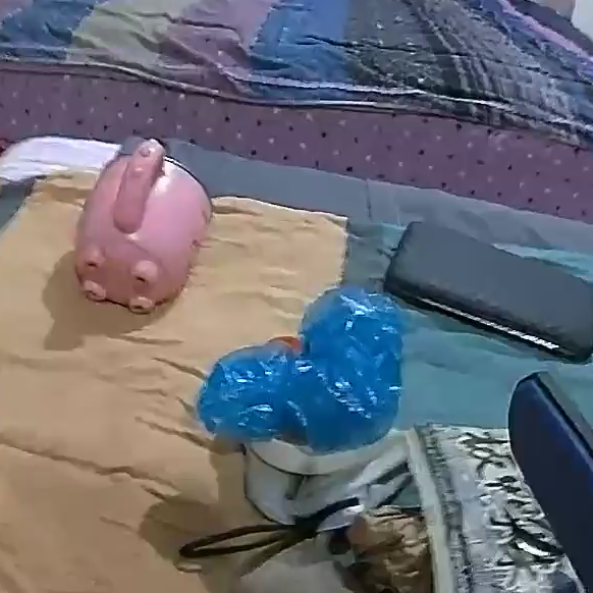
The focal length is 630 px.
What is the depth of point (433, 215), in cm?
48.9
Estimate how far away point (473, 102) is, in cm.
92.2
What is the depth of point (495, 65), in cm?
101.9
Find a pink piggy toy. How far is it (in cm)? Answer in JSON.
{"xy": [147, 214], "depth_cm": 34.7}
